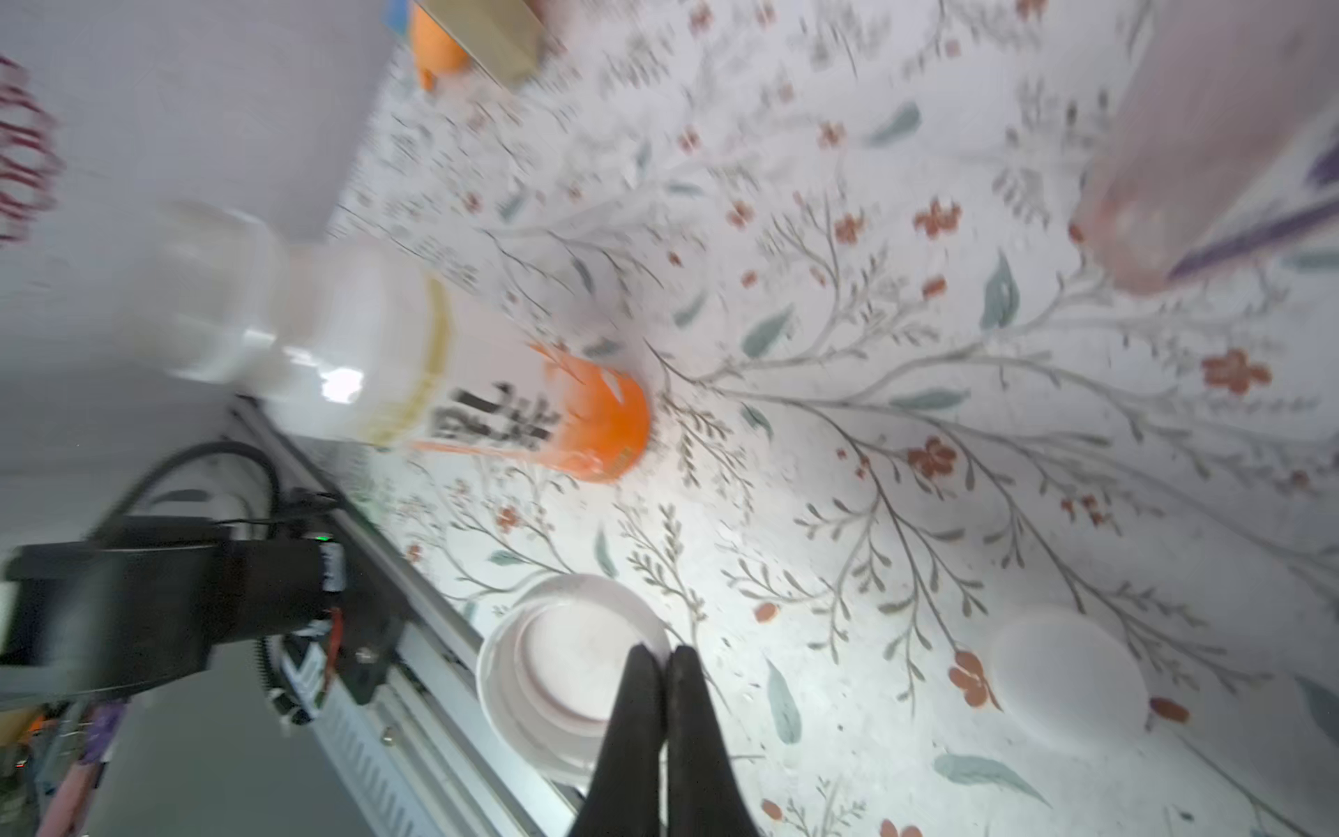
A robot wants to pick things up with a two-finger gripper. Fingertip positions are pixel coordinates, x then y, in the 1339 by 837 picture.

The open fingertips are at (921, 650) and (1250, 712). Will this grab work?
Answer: Yes

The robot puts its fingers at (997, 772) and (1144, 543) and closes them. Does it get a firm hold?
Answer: No

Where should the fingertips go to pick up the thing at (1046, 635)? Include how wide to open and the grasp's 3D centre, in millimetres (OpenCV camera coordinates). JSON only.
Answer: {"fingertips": [[982, 589], [1160, 792]], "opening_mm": 63, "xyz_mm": [130, 82, 152]}

